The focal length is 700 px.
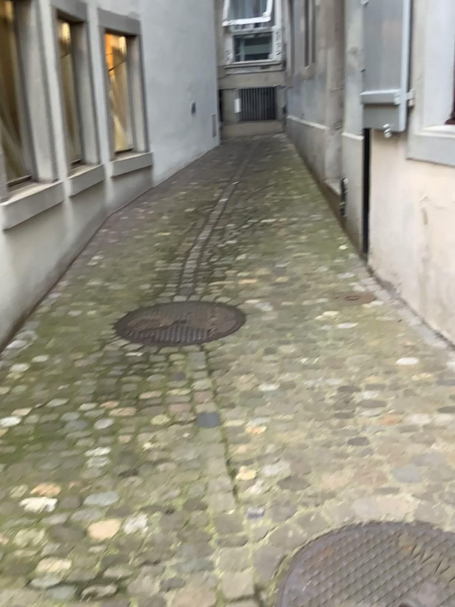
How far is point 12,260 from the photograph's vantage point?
3.87 m

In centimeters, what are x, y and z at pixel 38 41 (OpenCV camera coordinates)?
(-122, -169, 447)

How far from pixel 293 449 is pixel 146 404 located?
0.74 metres

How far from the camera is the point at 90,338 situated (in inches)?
148

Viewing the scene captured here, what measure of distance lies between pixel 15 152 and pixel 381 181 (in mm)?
2174

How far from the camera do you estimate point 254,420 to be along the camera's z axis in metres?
2.86

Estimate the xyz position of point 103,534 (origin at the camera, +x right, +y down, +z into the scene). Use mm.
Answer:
(-402, 753, 2244)

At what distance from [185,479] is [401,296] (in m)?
2.04

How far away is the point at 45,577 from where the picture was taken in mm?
2077

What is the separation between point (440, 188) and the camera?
3412 millimetres

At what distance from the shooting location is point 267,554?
2.13 m

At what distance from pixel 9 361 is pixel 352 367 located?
5.63 ft

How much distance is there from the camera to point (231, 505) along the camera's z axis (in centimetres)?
235

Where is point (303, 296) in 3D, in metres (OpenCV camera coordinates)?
(0.45, -0.04, 4.19)

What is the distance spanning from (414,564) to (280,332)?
177 centimetres

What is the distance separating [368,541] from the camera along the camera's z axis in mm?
2159

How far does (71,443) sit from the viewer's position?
2775 mm

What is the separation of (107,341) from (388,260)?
1.76 m
